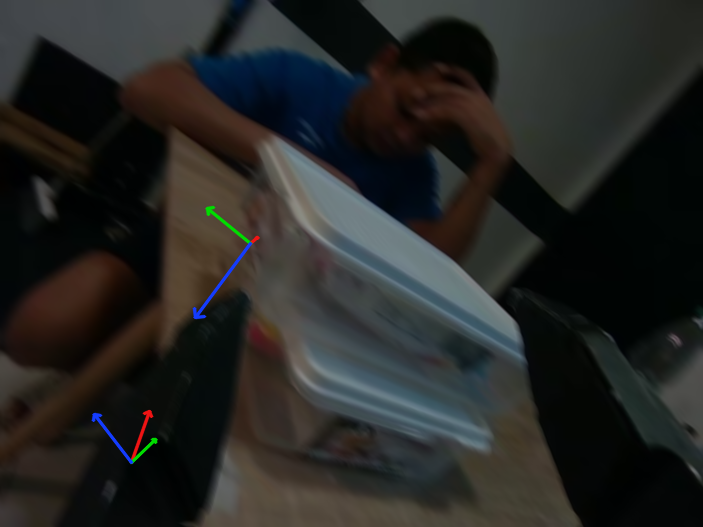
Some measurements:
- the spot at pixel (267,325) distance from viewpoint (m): 0.23
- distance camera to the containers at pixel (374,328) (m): 0.23
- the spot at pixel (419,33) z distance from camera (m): 0.69
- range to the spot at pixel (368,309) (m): 0.22
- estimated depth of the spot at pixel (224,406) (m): 0.09
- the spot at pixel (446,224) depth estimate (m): 0.70
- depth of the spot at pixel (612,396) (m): 0.07
